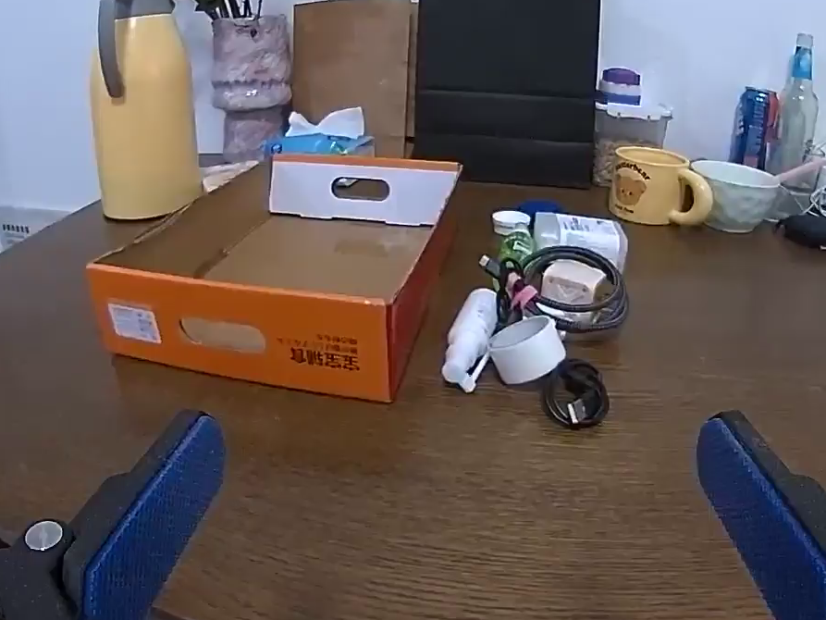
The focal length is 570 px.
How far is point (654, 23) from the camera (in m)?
0.791
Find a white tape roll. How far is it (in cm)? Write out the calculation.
Location: (529, 346)
Edge pixels: (494, 366), (559, 334)
Apparent size = √((559 − 494)² + (366 − 334)²) = 72 px
True size ≈ 4.4 cm
Distance from the camera = focal length × true size / apparent size = 570 × 4.4 / 72 = 34.8 cm
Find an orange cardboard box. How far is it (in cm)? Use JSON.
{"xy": [334, 229], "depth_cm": 59.4}
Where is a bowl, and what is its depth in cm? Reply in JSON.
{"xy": [745, 192], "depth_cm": 60.6}
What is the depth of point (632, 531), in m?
0.243
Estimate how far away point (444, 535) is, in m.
0.243
